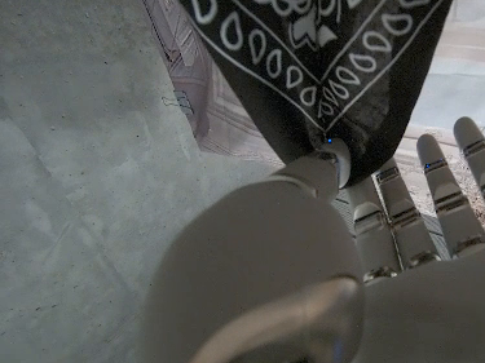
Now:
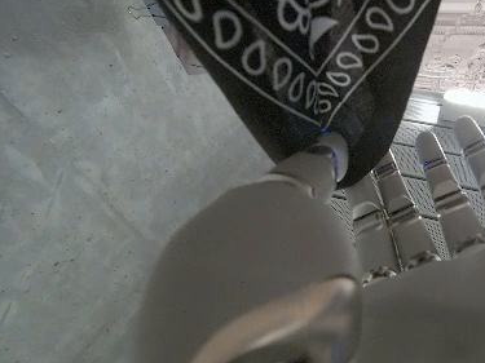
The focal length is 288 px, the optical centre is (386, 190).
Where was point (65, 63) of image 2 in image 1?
[98, 135]
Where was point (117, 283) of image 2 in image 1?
[89, 332]
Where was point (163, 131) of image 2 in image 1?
[170, 191]
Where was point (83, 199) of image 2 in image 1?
[80, 249]
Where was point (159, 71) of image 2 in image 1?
[179, 141]
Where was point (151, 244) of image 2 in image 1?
[133, 295]
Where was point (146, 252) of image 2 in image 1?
[126, 302]
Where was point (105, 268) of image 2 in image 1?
[82, 315]
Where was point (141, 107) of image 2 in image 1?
[155, 171]
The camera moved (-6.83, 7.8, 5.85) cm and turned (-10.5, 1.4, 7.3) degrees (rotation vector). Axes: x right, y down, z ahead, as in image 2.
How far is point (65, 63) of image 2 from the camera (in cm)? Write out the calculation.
Match in image 1: (98, 135)
Lens distortion: small, but non-square pixels can throw off triangulation
Estimated depth ~ 55.8 cm
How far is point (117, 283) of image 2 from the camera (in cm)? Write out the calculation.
Match in image 1: (89, 332)
Lens distortion: small, but non-square pixels can throw off triangulation
Estimated depth ~ 73.2 cm
